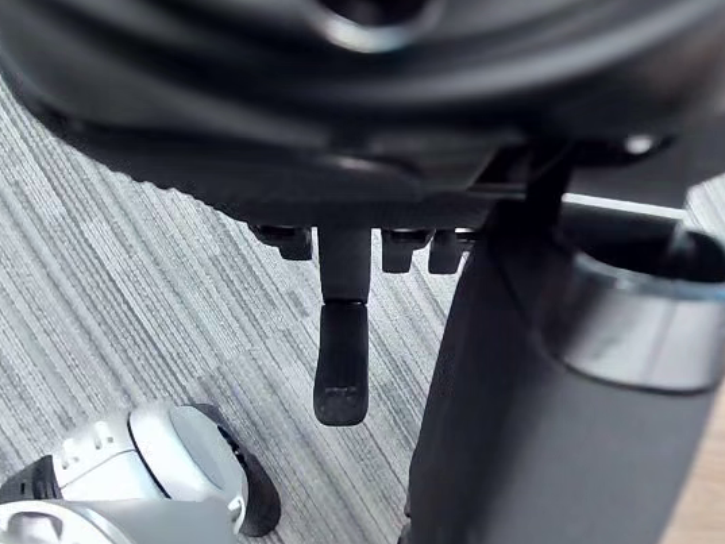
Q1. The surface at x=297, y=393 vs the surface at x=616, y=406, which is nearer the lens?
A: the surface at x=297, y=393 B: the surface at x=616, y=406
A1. B

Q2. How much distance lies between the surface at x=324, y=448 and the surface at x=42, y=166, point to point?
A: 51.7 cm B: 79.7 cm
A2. A

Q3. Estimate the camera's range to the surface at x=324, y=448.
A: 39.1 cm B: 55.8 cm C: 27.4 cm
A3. B

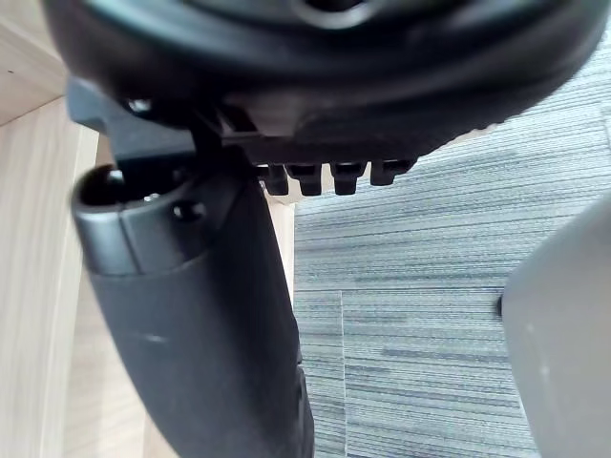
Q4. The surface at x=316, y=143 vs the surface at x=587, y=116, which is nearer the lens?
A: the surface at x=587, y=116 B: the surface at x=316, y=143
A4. B

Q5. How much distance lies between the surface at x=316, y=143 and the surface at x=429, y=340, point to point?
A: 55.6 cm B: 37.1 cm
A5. A

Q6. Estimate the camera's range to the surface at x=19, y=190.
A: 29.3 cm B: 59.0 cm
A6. A

